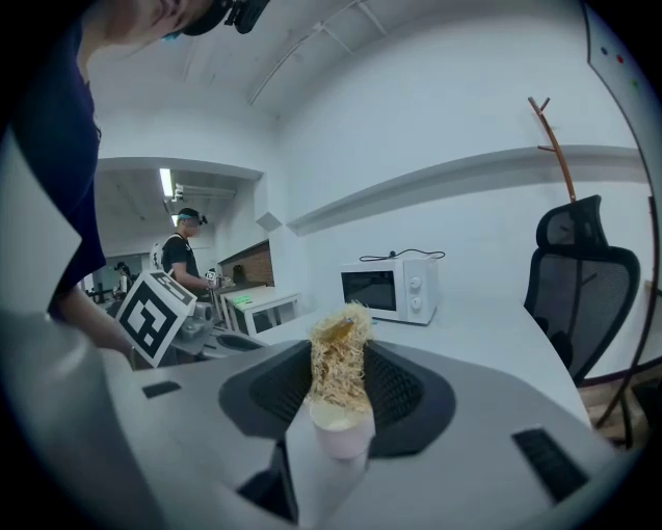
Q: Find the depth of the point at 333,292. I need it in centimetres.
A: 144.8 cm
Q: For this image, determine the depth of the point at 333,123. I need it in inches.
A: 41.6 in
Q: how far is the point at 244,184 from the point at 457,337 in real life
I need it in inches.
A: 138.1 in
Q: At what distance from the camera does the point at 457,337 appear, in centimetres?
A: 38.7 cm
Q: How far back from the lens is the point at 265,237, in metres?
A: 2.162 m
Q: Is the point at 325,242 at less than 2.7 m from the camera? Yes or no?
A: yes
